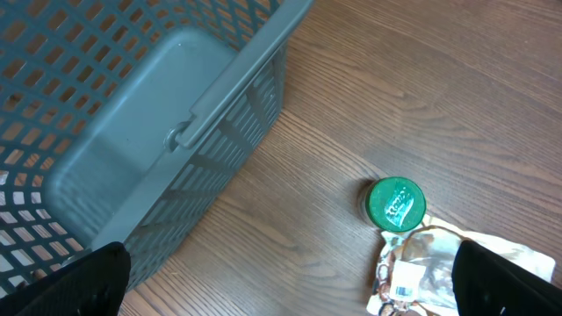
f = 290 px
1. Give the depth of point (92, 29) relative to the camera. Give it in mm. Leave out the unit.
342
2. What distance is there between point (92, 29) and point (499, 241) (mm)? Leave out the unit.
591
3. What is the distance between the camera and point (499, 241) (mm)? Leave out the unit.
382
4. Distance from camera: which is greater, point (507, 300) or point (536, 190)?
point (536, 190)
5. What depth does the camera see point (120, 76) at (mm)? Leave out the unit.
426
6. Is it point (220, 125) or point (234, 165) that's closer to the camera?
point (220, 125)
7. If you stretched a string from point (234, 165) straight to point (220, 125), how long would it be (mm)? Leave out the unit.
149
8. how far is point (536, 190) from point (507, 300) in real life
Give it in mm. Leave out the unit.
445
